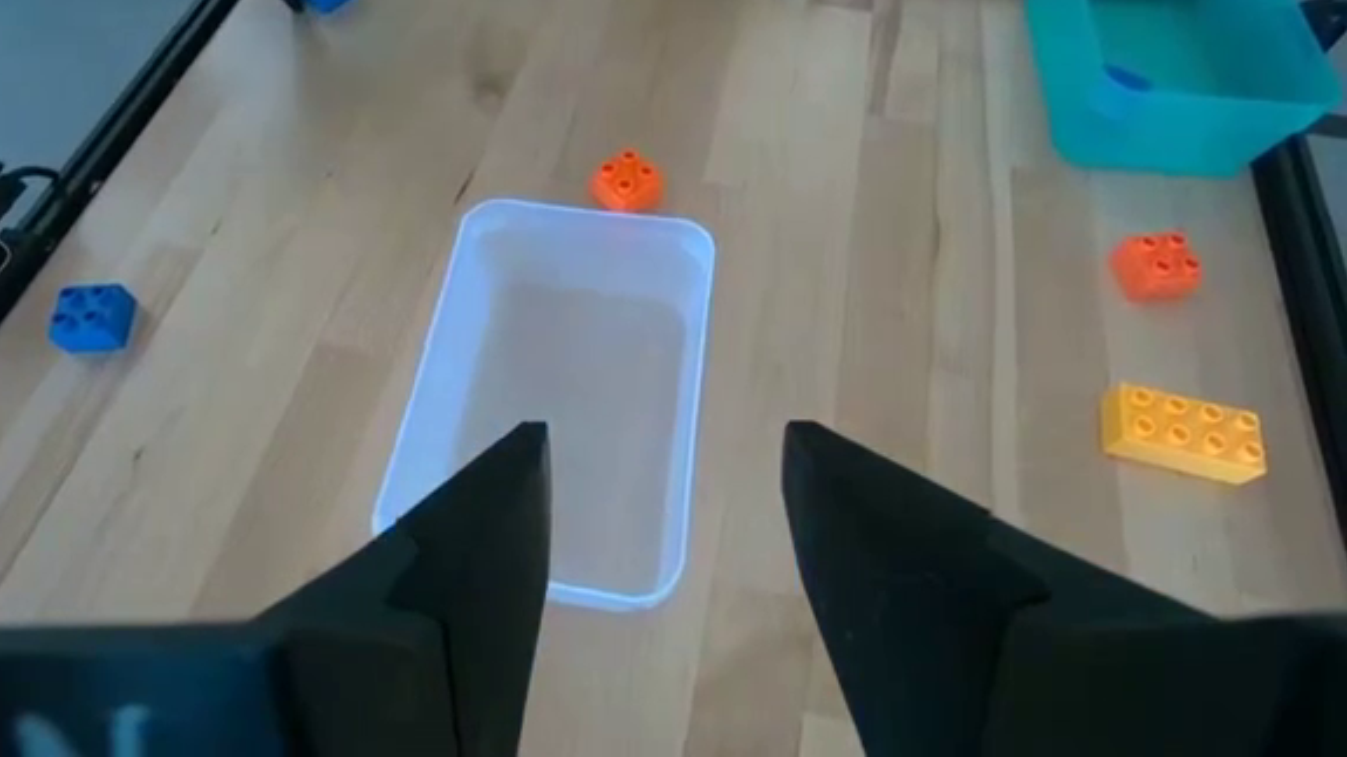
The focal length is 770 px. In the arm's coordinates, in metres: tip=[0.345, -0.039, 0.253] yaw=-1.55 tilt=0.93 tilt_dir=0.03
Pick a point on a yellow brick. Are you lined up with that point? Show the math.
Yellow brick: pixel (1167, 430)
Going straight down, the gripper lands at: (632, 706)
Error right in the image ≈ 0.264 m
Error up in the image ≈ 0.118 m
Image right, in the arm's axes = (cos(yaw), sin(yaw)) = (cos(-1.55), sin(-1.55)) = (0.021, -1.000)
Image up, in the arm's axes = (-sin(yaw), cos(yaw)) = (1.000, 0.021)
Move = error right * image right + error up * image up = 0.264 * (0.021, -1.000) + 0.118 * (1.000, 0.021) = (0.124, -0.262) m
Target = tip + move = (0.345, -0.039) + (0.124, -0.262) = (0.469, -0.301) m
Length of the move = sqrt(0.124^2 + (-0.262)^2) = 0.290 m
Lined up (within 0.02 m)? 0.290 >= 0.02, so no
